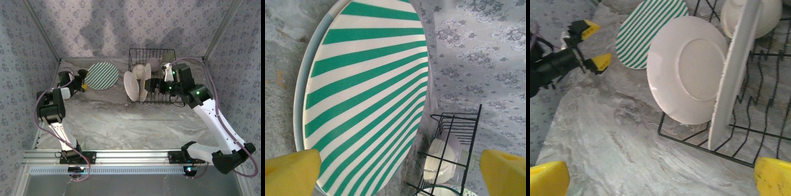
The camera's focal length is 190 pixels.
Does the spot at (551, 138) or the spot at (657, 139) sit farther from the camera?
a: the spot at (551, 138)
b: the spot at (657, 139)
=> a
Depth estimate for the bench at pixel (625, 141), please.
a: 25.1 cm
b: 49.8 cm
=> b
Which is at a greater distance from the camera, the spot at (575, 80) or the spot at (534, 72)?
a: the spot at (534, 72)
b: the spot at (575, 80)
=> b
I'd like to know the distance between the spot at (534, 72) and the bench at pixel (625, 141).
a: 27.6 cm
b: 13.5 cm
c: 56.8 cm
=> a
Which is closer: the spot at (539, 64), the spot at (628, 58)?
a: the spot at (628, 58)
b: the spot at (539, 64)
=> b
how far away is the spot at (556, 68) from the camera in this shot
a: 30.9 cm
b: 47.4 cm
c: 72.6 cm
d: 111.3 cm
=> b
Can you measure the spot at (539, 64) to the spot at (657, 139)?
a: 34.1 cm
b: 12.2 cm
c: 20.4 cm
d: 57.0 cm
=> a
